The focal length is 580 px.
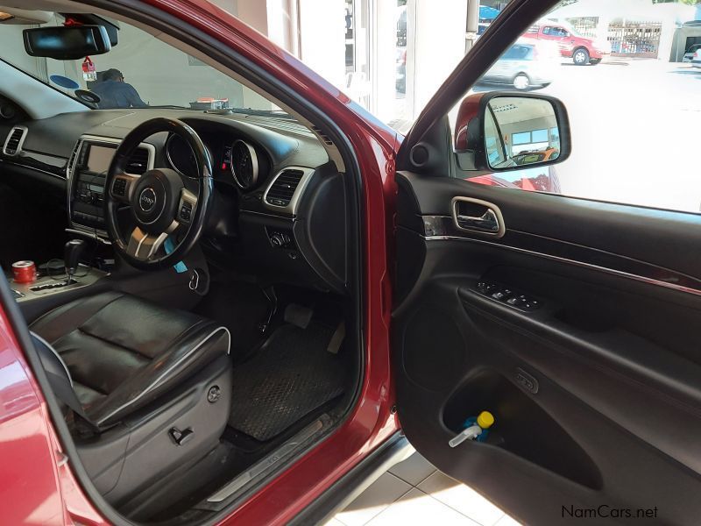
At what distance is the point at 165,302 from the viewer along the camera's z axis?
2197 mm

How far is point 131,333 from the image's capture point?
1.59m

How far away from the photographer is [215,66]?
1318 millimetres

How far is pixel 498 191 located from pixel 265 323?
1.22 m

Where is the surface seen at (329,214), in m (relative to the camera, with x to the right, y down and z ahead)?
(-0.06, -0.14, 1.66)

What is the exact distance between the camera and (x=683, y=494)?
100cm

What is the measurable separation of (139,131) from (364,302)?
35.2 inches

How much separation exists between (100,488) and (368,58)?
5998 mm

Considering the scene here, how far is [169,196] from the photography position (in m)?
1.68

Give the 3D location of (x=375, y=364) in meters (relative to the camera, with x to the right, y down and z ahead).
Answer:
(0.07, 0.28, 1.61)

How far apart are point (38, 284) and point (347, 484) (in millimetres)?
1209

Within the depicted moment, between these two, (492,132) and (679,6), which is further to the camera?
(492,132)

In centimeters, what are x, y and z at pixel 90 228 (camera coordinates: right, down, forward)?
(-98, -13, 219)

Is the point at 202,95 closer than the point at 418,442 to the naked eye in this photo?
No

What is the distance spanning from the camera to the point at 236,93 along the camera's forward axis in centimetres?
391

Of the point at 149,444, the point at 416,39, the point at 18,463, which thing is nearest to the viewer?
the point at 18,463

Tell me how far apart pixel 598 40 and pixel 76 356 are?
1487mm

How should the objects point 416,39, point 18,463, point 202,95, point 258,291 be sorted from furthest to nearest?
point 416,39
point 202,95
point 258,291
point 18,463

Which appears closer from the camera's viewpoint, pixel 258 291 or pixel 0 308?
pixel 0 308

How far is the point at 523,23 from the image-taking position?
113 cm

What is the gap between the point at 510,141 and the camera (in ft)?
4.55

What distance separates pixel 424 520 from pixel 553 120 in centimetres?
122

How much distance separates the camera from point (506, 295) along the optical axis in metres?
1.31
